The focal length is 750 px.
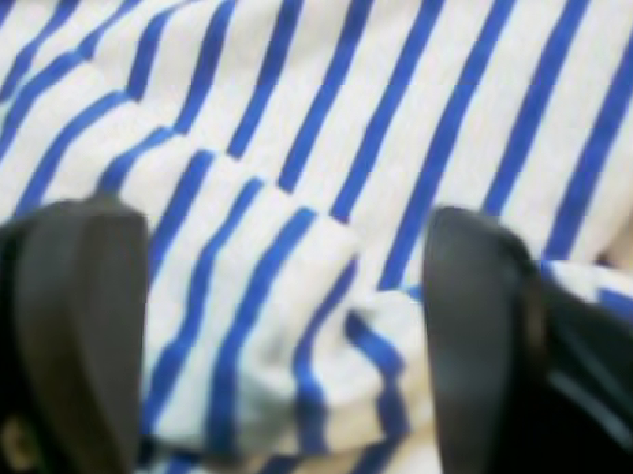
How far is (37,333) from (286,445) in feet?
0.272

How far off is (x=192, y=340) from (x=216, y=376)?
0.011m

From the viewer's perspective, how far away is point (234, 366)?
154 millimetres

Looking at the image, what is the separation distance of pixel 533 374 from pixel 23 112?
15.6 centimetres

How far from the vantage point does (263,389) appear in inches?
5.94

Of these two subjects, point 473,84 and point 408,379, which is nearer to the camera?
point 408,379

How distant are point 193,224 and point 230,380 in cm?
4.0

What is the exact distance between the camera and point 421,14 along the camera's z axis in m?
0.198

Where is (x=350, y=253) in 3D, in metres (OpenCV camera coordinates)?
(0.007, 0.004, 0.168)

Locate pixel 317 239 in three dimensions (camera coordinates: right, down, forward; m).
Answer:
(0.000, 0.001, 0.167)

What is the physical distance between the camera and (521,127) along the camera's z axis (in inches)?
7.08

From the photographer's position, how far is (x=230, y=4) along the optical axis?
20.2 centimetres

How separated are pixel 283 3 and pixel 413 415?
111 mm

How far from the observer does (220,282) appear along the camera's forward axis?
0.165 meters

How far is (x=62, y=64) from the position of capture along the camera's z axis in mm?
201

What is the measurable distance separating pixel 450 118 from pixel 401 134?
12 mm

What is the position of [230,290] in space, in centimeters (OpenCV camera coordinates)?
(-1.9, 1.2, 16.3)

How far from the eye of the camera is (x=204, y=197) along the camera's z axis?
0.177 meters

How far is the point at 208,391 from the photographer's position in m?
0.155
